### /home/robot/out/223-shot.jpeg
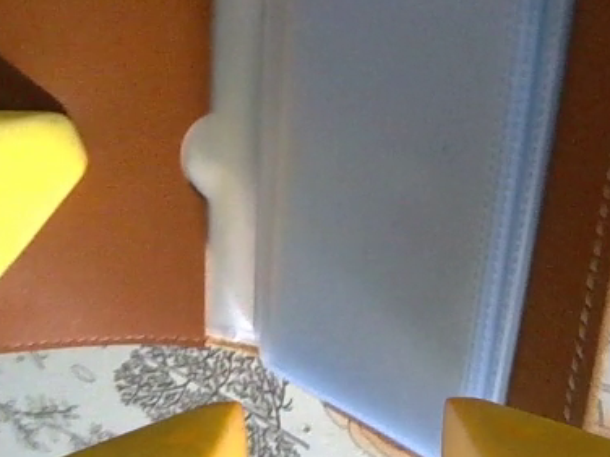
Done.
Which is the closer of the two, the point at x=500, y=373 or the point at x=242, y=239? The point at x=500, y=373.
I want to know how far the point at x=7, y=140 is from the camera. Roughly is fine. 5 inches.
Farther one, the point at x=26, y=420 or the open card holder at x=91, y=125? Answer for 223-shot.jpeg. The point at x=26, y=420.
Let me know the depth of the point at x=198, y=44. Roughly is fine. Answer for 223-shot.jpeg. 6 inches.
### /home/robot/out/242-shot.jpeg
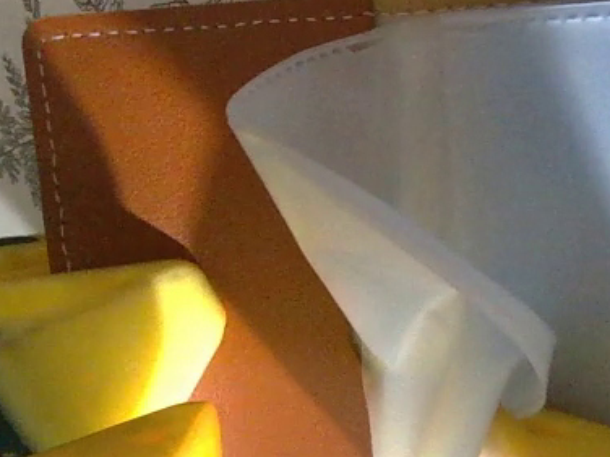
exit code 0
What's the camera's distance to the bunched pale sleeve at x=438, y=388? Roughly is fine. 4 inches.
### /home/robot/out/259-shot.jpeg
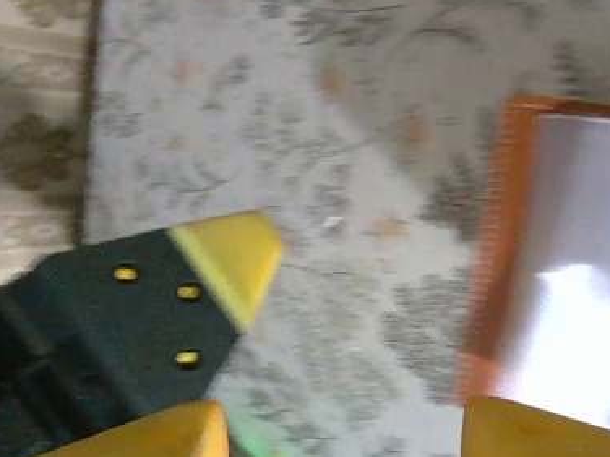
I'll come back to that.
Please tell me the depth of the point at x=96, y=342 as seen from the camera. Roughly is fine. 7 inches.
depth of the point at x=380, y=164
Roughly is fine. 11 inches.
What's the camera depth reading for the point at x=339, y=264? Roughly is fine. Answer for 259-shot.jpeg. 12 inches.
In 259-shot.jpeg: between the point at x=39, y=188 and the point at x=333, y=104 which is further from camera The point at x=39, y=188.
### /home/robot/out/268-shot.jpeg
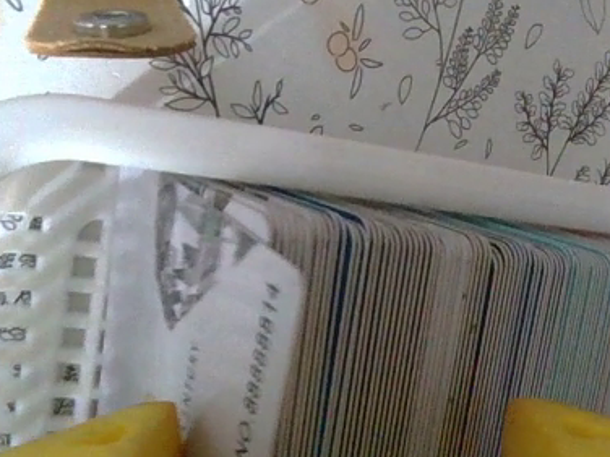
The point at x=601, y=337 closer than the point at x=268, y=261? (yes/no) No.
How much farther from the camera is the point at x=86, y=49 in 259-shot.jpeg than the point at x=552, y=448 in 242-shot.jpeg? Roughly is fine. 19 inches.
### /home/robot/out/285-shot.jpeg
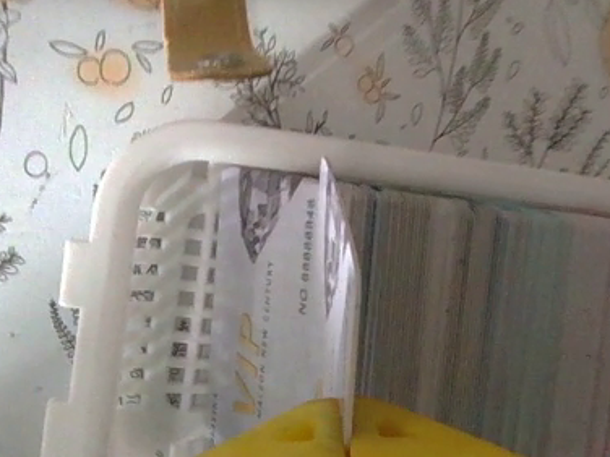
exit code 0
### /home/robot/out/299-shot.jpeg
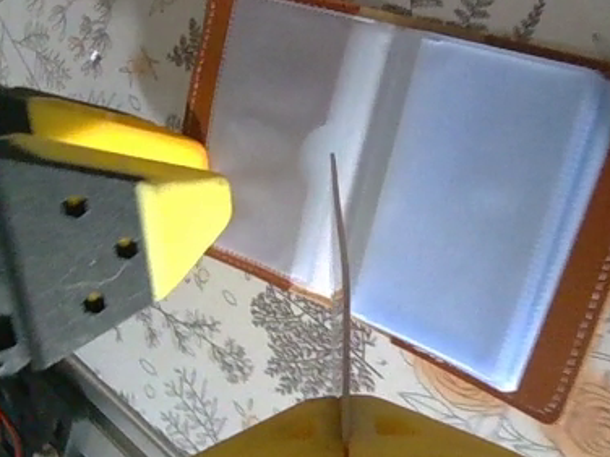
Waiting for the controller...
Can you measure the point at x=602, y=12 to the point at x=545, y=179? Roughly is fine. 2 inches.
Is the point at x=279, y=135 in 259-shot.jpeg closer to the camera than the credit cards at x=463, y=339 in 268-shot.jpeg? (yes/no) No.
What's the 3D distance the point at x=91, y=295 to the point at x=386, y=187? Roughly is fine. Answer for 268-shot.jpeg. 3 inches.
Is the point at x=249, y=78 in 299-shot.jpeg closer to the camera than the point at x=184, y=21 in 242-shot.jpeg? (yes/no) No.
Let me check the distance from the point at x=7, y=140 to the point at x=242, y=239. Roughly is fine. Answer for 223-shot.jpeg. 2 inches.
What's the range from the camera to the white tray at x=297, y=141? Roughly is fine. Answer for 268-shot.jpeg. 4 inches.
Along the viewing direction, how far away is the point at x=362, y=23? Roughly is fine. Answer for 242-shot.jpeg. 4 inches.
